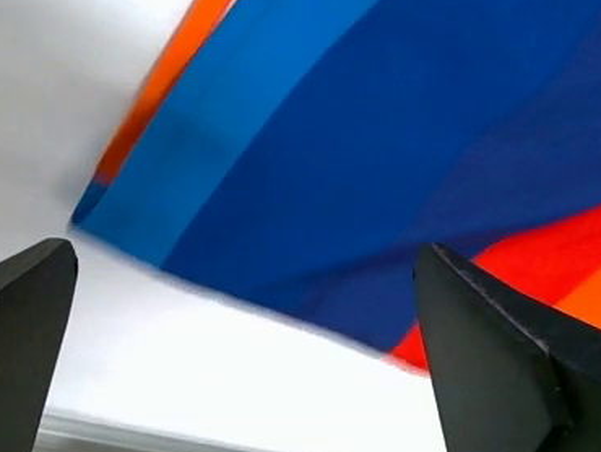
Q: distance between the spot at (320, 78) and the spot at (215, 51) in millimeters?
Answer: 40
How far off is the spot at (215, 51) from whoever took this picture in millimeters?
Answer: 214
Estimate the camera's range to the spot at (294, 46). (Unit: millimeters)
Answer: 220
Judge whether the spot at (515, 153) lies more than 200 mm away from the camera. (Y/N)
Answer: Y
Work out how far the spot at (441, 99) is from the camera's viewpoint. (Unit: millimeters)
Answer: 249
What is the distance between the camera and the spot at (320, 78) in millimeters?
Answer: 230
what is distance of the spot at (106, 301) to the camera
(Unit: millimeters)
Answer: 264
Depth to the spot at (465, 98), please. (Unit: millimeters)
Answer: 251
